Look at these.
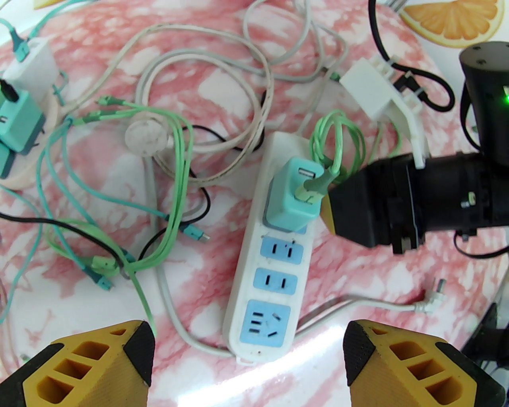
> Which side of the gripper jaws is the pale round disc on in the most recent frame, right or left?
left
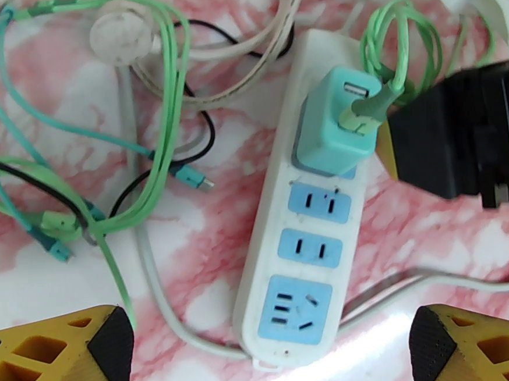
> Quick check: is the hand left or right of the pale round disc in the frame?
right
